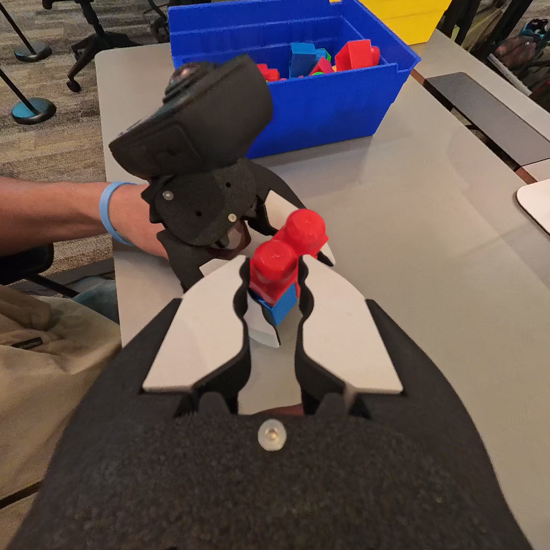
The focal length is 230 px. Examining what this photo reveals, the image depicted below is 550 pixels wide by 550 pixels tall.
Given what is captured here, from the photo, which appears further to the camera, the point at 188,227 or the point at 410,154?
the point at 410,154

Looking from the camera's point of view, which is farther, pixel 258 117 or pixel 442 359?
pixel 442 359

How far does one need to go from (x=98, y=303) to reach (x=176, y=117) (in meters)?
0.430

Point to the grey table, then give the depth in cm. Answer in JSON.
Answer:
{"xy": [416, 267], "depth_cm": 28.1}

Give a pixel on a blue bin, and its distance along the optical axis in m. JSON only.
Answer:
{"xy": [312, 98], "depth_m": 0.286}

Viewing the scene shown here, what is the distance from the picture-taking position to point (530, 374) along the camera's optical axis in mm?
233

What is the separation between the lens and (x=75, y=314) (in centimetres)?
35.0

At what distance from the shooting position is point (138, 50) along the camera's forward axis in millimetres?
466

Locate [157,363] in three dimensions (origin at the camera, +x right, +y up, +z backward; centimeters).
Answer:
(-3.4, -2.6, -6.8)

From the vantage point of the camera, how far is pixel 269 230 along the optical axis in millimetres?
188

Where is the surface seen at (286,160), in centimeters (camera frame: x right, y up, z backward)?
(1.8, 17.4, -35.1)

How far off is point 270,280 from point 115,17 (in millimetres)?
3341

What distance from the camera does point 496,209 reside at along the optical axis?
0.324 meters

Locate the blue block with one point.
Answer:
(282,306)

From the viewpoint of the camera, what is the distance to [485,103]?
16.92 inches

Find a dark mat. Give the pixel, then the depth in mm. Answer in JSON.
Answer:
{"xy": [482, 119], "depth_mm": 409}

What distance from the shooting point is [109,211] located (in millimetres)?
201

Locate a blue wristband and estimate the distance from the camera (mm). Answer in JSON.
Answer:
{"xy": [104, 210], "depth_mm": 200}

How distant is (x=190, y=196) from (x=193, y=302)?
90 millimetres

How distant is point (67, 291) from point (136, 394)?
1032 millimetres

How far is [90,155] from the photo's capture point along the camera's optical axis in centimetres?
136.2

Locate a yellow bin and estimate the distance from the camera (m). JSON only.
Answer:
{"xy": [410, 17], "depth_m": 0.461}

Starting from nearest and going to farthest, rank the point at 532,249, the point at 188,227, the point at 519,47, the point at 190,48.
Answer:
the point at 188,227 < the point at 532,249 < the point at 190,48 < the point at 519,47
